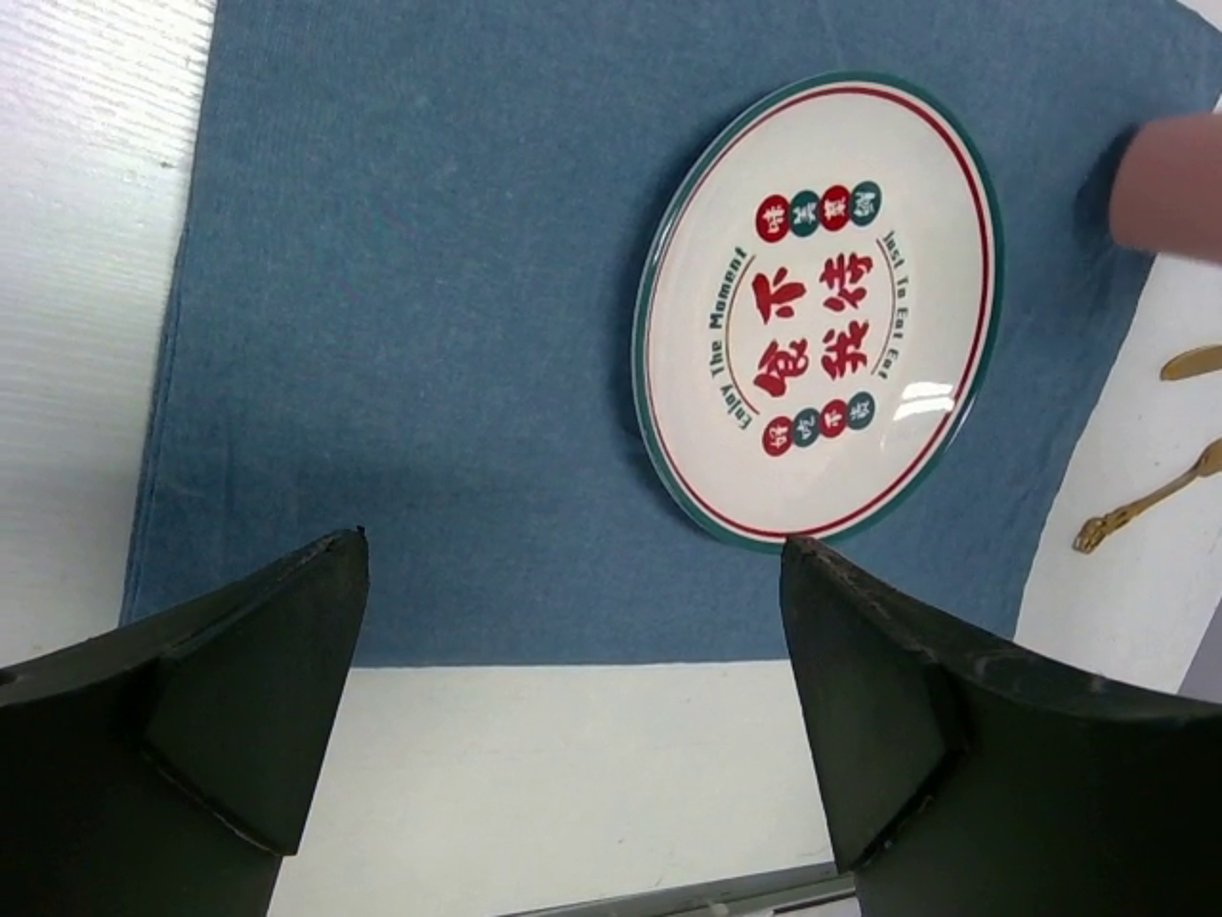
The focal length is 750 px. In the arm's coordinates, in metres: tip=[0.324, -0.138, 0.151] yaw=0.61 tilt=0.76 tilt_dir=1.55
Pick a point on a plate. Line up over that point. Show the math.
Plate: pixel (821, 295)
Where the gripper would land: (397, 416)
Offset right in the image ≈ 0.185 m
Offset up in the image ≈ 0.036 m
Image right, in the arm's axes = (cos(yaw), sin(yaw)) = (cos(0.61), sin(0.61)) = (0.820, 0.573)
Image up, in the arm's axes = (-sin(yaw), cos(yaw)) = (-0.573, 0.820)
Move = offset right × image right + offset up × image up = 0.185 × (0.820, 0.573) + 0.036 × (-0.573, 0.820) = (0.131, 0.136) m
Goal = tip + move = (0.324, -0.138) + (0.131, 0.136) = (0.455, -0.002) m
Distance to move = √(0.131² + 0.136²) = 0.189 m
Already lined up (within 0.02 m)? 0.189 ≥ 0.02, so no
